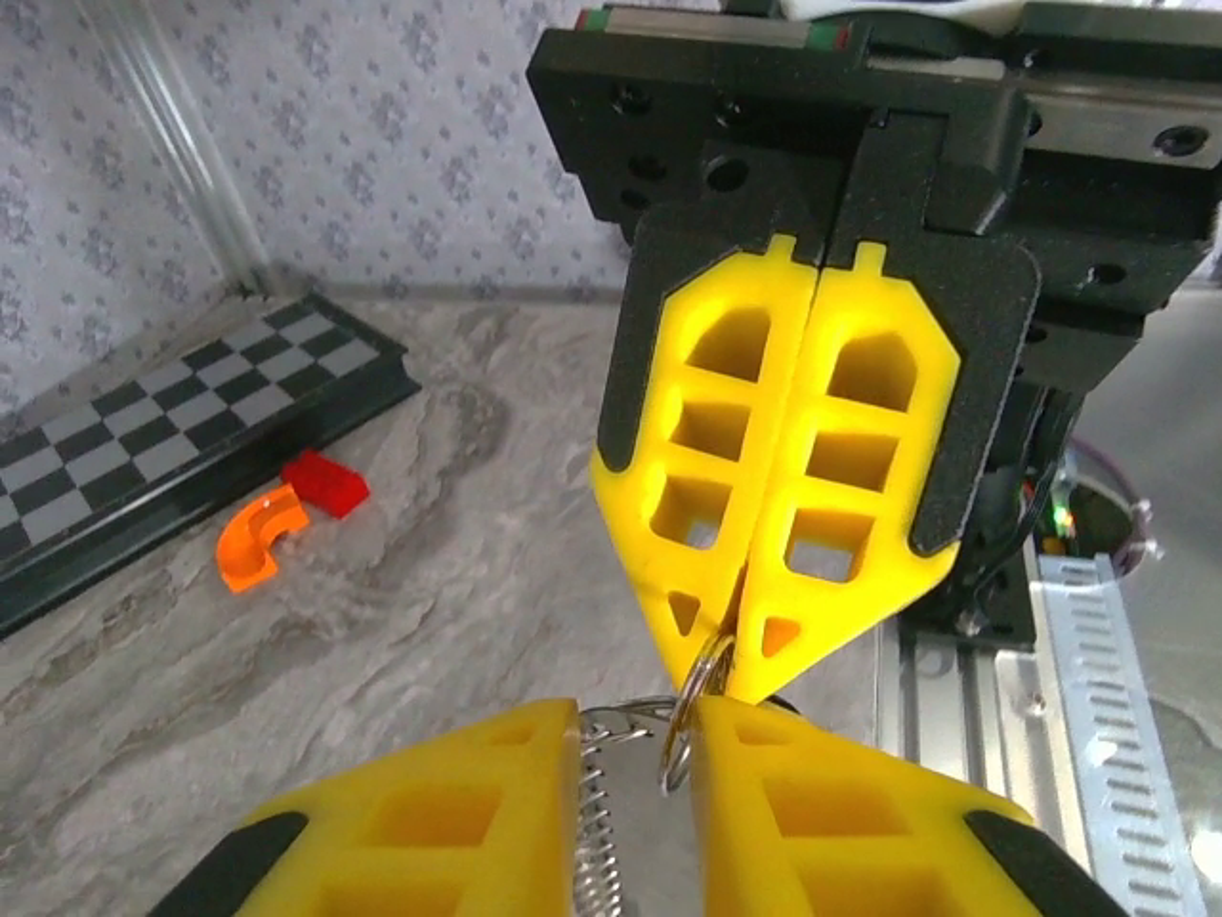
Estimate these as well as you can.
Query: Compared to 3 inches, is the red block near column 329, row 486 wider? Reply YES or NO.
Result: NO
